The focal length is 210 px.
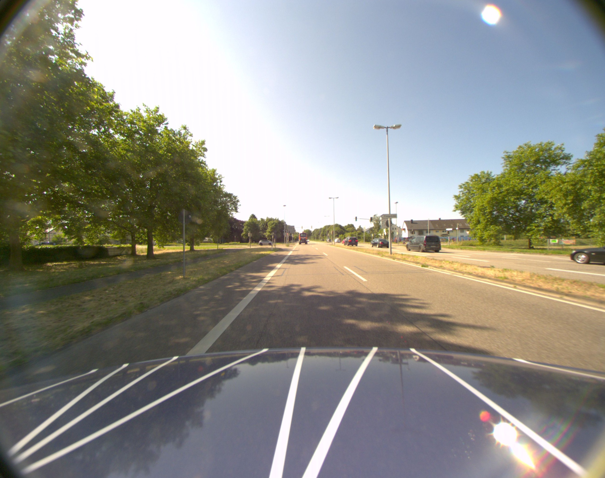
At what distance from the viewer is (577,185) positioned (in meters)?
23.2

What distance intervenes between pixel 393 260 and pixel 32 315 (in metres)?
15.3

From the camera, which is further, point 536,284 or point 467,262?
point 467,262

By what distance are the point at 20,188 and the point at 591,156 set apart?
142ft

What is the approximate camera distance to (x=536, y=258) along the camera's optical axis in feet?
54.5

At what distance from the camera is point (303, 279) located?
8791mm

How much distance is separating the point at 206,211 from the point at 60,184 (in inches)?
366

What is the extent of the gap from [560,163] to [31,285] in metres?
54.2

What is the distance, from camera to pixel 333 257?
1829cm

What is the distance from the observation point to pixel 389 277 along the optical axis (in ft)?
28.9

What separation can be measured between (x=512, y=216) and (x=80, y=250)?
192 feet

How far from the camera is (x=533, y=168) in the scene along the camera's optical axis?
104 ft

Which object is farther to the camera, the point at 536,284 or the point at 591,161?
the point at 591,161

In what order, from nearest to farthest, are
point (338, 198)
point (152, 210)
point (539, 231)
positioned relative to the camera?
point (152, 210)
point (539, 231)
point (338, 198)

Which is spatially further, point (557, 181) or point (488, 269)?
point (557, 181)

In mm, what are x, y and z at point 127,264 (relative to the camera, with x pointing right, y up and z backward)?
(-15770, -2032, -18983)

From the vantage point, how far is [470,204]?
1596 inches

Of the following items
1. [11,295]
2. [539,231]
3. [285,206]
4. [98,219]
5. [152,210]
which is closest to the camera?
[11,295]

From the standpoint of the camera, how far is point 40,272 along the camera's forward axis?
49.7ft

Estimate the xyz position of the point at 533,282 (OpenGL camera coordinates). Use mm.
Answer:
(7176, -1294, -6622)

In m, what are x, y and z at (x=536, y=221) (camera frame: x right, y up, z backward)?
(32.17, 2.77, -29.31)

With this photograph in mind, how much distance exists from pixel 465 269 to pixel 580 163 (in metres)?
27.4

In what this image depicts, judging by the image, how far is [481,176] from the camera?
3507cm
